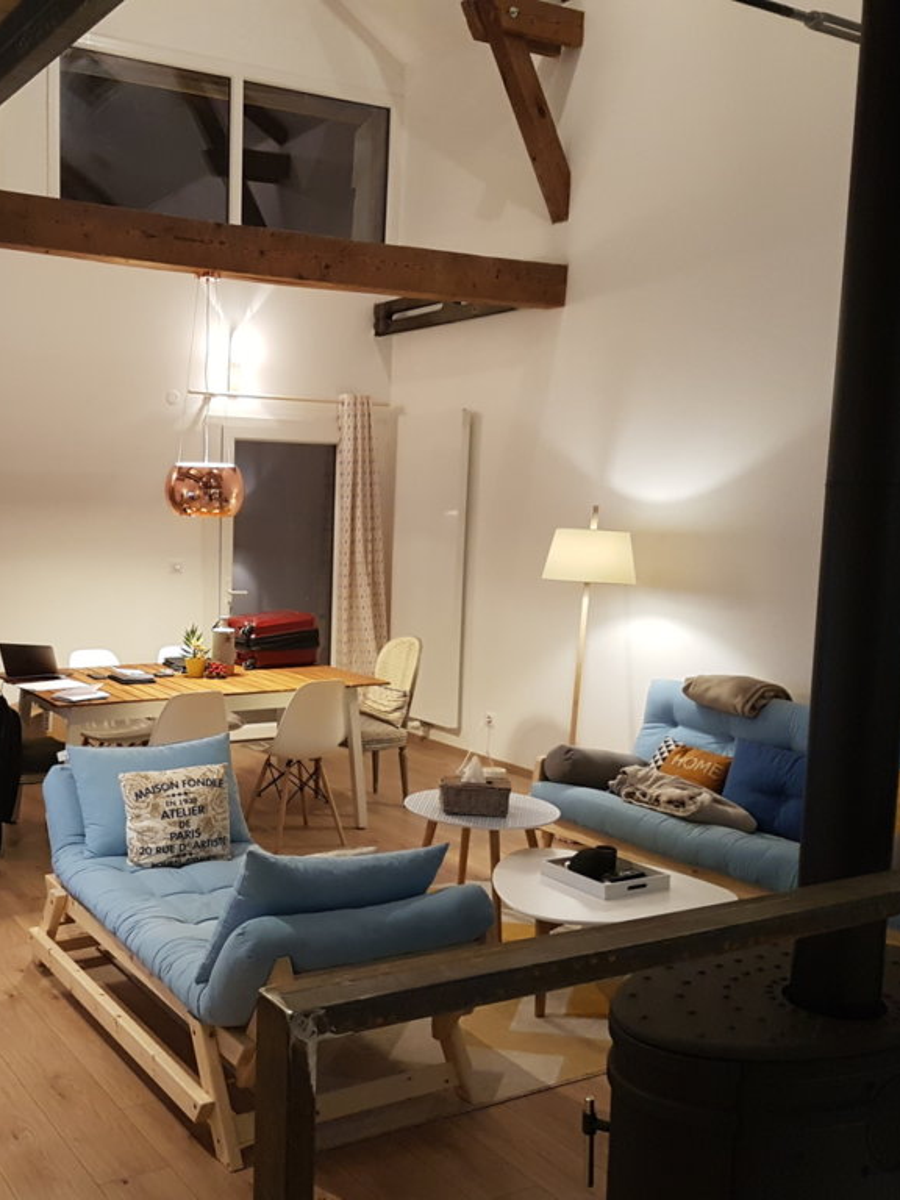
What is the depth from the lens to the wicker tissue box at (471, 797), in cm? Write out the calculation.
Edge pixels: (439, 796), (510, 798)
Real size across the view ≈ 27.6 cm
Size in pixels = √((510 - 439)² + (798 - 796)²) = 71 px
Focal length ≈ 1200 px
Depth = focal length · real size / size in pixels = 1200 · 27.6 / 71 = 466.5 cm
